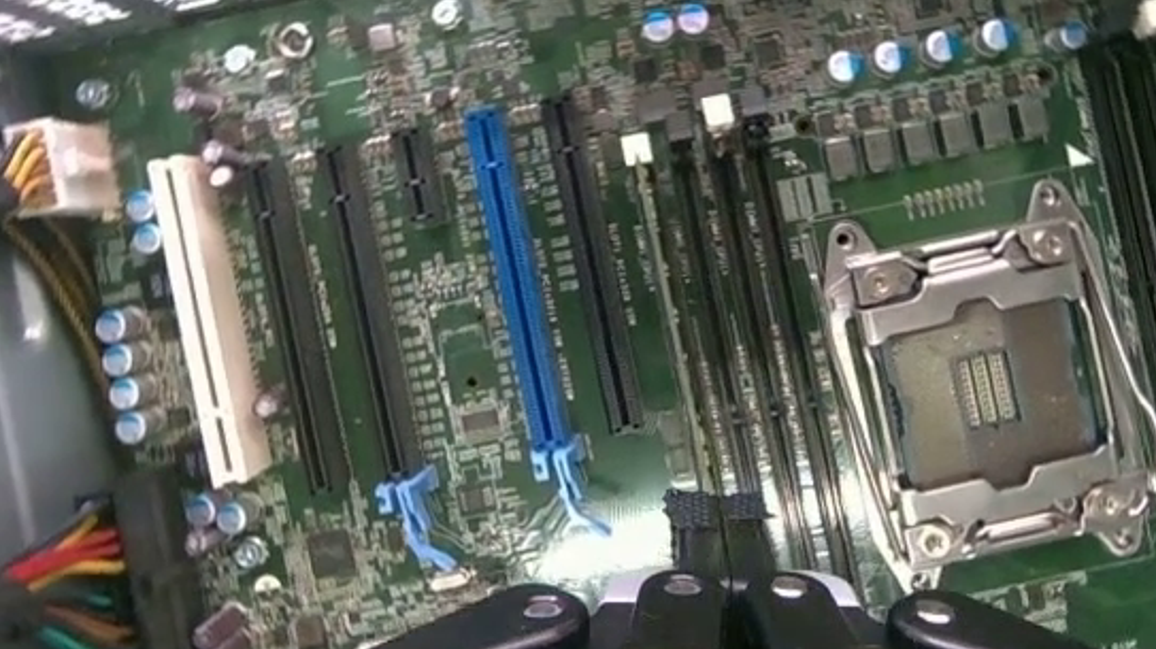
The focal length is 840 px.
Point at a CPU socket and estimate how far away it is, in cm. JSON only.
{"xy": [1005, 433], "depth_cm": 22.6}
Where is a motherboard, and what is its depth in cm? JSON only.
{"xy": [522, 264], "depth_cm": 22.2}
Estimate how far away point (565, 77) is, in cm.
23.2
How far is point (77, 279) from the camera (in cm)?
22.8
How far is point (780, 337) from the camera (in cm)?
22.9
